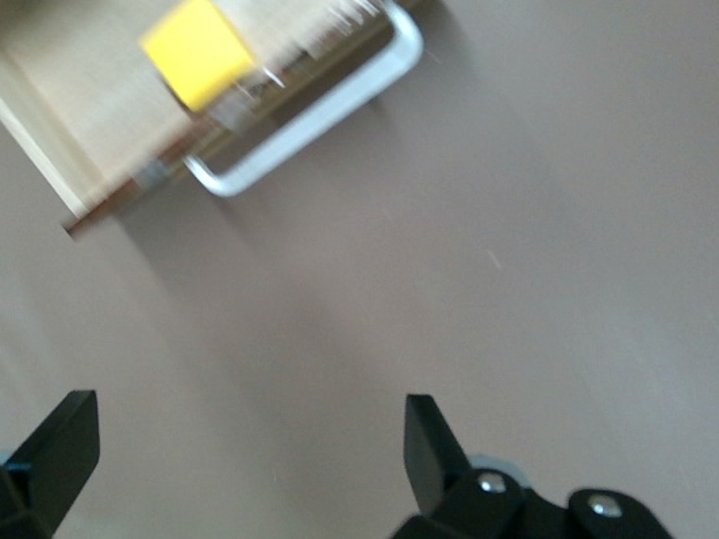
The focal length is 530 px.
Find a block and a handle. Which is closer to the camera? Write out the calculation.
Block: pixel (199, 52), depth ~ 32.5 cm
Handle: pixel (315, 129), depth ~ 36.1 cm
Comparison: 32.5 < 36.1
Closer to the camera: block
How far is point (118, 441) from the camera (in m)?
0.556
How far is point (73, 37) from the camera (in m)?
0.379
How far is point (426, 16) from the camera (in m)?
0.450
